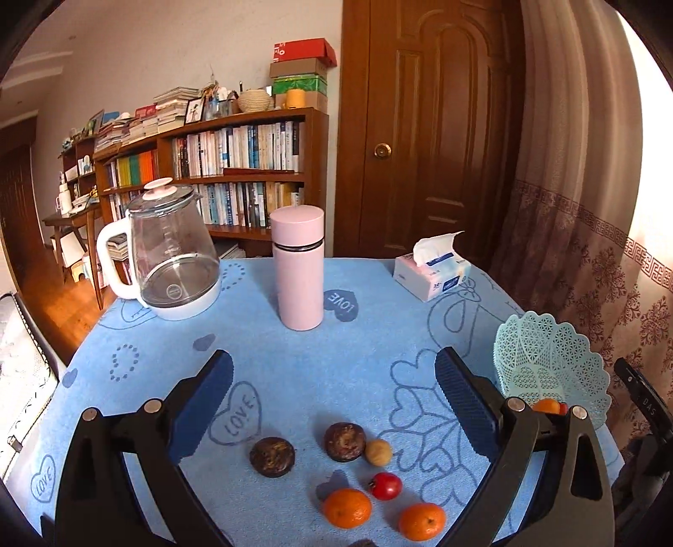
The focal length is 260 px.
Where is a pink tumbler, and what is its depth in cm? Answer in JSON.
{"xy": [298, 228], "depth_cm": 27.8}
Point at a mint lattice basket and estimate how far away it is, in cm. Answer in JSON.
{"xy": [541, 357], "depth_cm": 28.8}
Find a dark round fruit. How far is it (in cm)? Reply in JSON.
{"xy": [272, 455], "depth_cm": 18.5}
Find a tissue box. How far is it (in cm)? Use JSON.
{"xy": [433, 278], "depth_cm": 40.4}
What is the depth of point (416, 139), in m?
0.966
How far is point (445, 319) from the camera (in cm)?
38.1
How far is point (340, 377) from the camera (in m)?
0.290
